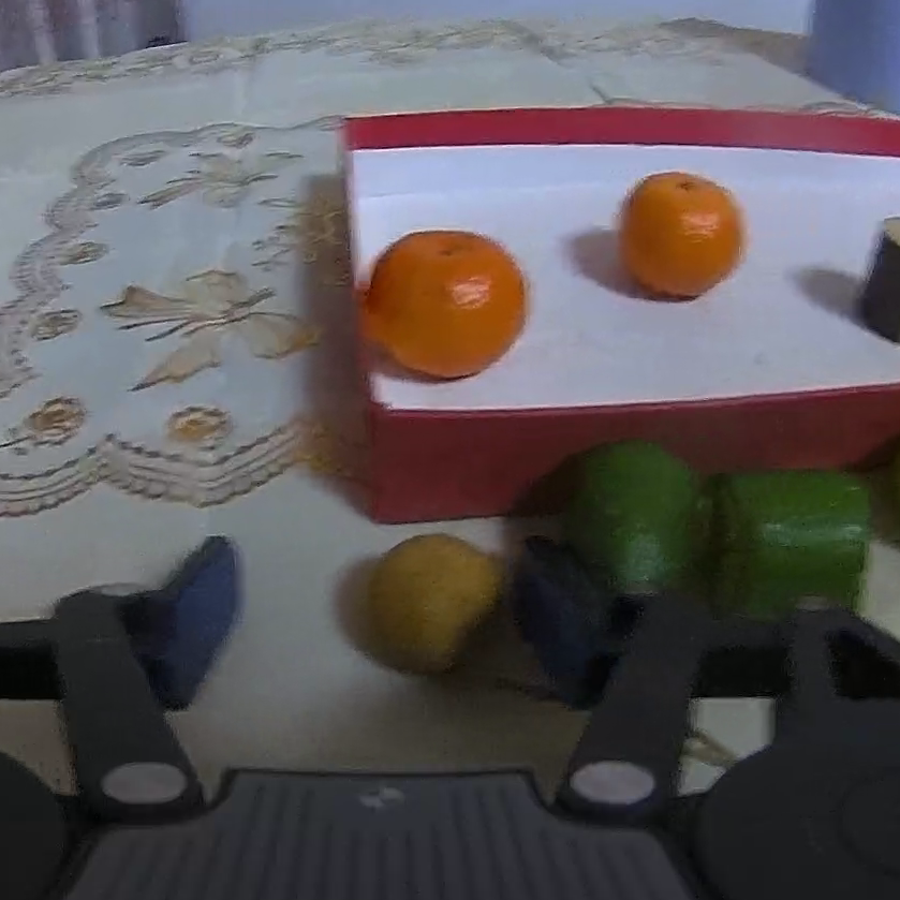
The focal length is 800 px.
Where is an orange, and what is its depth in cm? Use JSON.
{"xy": [447, 297], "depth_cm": 20.8}
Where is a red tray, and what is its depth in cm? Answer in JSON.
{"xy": [722, 370], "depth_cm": 22.4}
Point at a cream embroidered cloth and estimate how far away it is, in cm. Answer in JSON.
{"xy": [18, 336], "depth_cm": 25.3}
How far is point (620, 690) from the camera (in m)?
0.076
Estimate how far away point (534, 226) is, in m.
0.297
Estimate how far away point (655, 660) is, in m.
0.082
